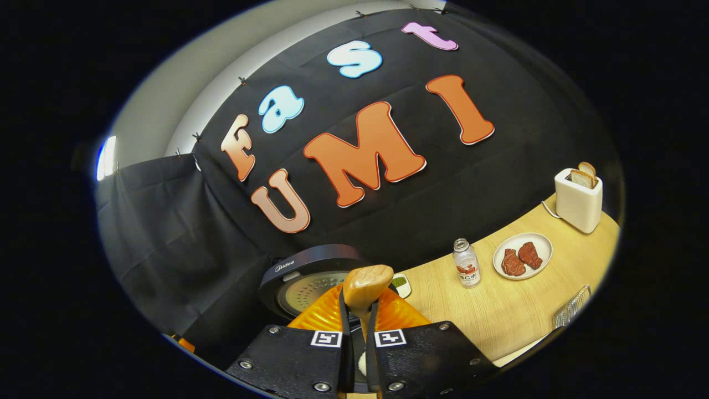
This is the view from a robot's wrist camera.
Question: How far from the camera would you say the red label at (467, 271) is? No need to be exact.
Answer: Around 37cm.

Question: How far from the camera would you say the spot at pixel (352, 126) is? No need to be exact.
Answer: Around 57cm.

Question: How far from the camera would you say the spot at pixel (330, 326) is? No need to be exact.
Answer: Around 7cm.

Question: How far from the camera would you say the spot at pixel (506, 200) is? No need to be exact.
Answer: Around 52cm.

